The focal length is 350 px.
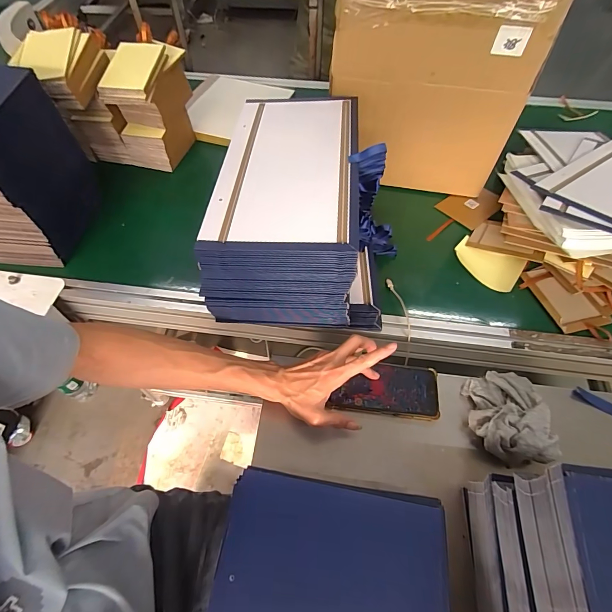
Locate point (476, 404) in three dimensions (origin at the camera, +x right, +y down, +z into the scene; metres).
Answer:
(0.252, 0.146, 0.518)

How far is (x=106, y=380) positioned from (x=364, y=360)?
12.73 inches

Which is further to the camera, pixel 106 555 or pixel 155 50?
pixel 155 50

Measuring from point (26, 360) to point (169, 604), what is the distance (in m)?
0.349

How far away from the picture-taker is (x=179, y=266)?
28.61 inches

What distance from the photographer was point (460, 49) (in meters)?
0.582

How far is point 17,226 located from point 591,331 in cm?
102.9

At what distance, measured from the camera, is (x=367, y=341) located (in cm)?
50.7

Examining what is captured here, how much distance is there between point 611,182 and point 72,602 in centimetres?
123.8

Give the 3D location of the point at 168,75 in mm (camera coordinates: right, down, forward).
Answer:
(-307, -515, 786)

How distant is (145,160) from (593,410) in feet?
3.377

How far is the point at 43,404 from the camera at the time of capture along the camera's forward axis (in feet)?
3.925

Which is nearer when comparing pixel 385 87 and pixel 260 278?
pixel 260 278

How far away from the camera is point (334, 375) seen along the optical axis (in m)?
0.472

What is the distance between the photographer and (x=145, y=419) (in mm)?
1224

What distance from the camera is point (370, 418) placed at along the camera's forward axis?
0.527m

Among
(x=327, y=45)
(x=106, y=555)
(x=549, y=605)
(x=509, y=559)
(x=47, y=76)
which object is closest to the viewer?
(x=549, y=605)

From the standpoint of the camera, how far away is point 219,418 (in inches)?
48.45

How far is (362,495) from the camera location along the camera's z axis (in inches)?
14.62

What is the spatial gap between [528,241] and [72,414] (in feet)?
4.693

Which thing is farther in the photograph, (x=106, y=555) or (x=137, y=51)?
(x=137, y=51)

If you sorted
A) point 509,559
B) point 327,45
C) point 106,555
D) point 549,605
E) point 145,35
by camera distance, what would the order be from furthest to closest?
point 327,45 > point 145,35 > point 106,555 > point 509,559 > point 549,605

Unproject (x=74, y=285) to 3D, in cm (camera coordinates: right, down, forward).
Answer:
(-44.2, -4.0, 67.2)
